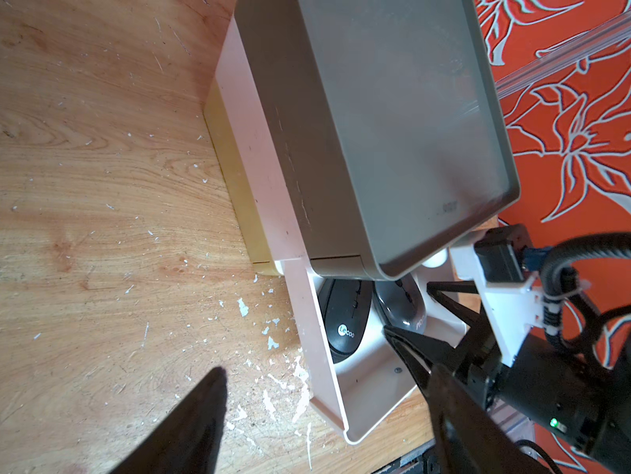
point (429, 55) or point (141, 425) nearer to camera
Reply in plain English.
Answer: Of the two, point (429, 55) and point (141, 425), the one nearest the camera is point (429, 55).
I'm trying to figure out if point (155, 76) or point (347, 70) is closer to the camera. Which? Reply in plain English.
Answer: Of point (155, 76) and point (347, 70), the camera is closer to point (347, 70).
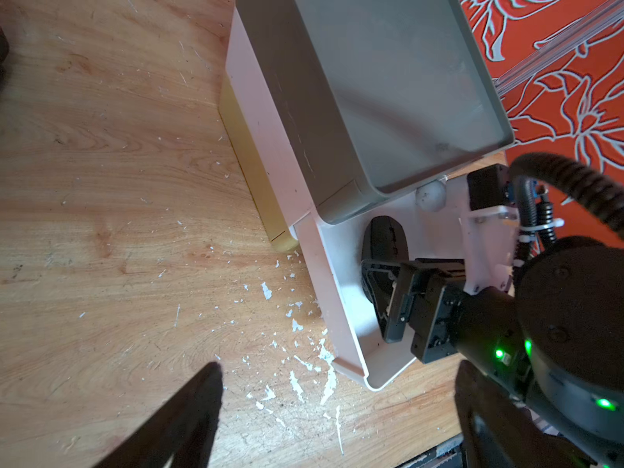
point (188, 69) or point (51, 326) nearer to camera
Reply in plain English.
Answer: Of the two, point (188, 69) and point (51, 326), the one nearest the camera is point (51, 326).
I'm trying to figure out if point (129, 364) or point (554, 17) is closer to the camera. Which? Reply in plain English.
Answer: Of point (129, 364) and point (554, 17), the camera is closer to point (129, 364).
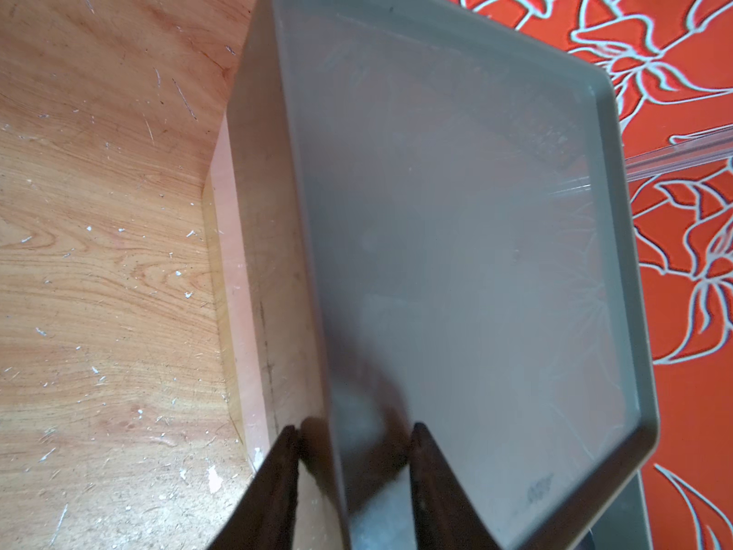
point (366, 68) or point (712, 391) nearer to camera
Reply in plain English.
Answer: Of the two, point (366, 68) and point (712, 391), the one nearest the camera is point (366, 68).
I'm trying to figure out if point (489, 82) or point (547, 28) is closer to the camera. Which? Reply in plain English.
Answer: Of point (489, 82) and point (547, 28), the camera is closer to point (489, 82).
